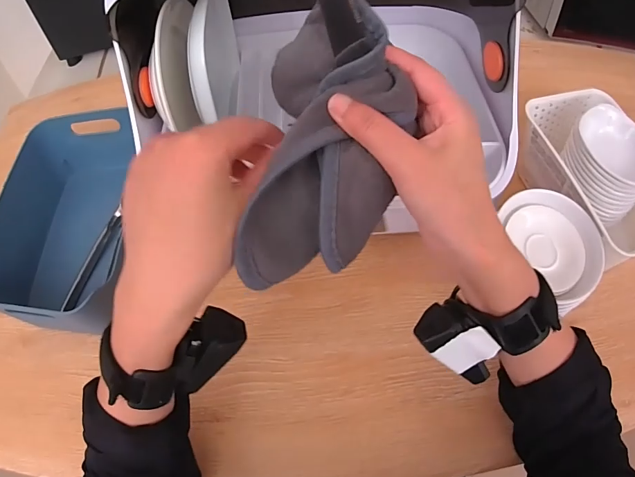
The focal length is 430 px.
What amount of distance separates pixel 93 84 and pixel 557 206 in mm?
710

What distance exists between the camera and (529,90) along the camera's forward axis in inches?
20.57

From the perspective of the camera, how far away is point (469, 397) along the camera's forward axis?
35.4cm

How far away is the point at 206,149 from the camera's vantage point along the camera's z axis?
8.10 inches

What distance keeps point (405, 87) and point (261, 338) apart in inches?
10.61

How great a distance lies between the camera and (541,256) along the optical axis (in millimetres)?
350

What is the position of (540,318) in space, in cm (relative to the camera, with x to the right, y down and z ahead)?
(14.0, 4.9, 23.8)

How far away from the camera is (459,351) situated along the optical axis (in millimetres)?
268

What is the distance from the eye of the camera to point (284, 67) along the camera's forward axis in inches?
9.32

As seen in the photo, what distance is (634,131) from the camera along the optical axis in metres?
0.35

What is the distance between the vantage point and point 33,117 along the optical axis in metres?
0.58

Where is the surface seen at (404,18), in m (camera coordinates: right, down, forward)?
(0.124, -0.304, 0.527)

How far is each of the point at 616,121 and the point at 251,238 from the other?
399 mm

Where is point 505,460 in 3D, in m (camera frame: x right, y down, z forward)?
(0.179, 0.202, 0.328)

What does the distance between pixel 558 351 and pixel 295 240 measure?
0.20m

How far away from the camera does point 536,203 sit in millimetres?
359

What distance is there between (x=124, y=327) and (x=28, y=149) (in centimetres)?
35.0
